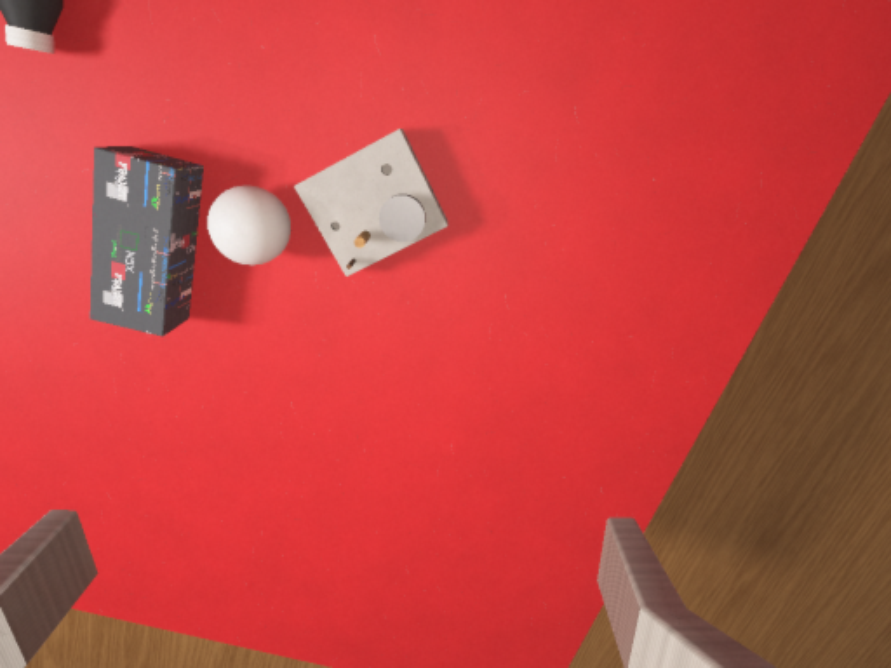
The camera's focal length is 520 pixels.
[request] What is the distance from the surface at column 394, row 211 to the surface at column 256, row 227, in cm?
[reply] About 11cm
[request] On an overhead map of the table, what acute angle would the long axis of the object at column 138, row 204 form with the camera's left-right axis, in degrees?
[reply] About 75 degrees
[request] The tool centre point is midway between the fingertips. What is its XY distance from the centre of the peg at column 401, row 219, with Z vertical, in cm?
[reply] About 2cm
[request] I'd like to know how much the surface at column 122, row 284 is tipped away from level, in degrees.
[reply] About 0 degrees
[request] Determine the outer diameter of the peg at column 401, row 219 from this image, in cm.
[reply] About 4cm
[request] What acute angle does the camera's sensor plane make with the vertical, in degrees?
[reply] About 69 degrees
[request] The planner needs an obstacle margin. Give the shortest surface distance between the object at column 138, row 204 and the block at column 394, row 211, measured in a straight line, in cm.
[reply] About 9cm
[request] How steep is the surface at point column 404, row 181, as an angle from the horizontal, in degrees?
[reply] About 0 degrees
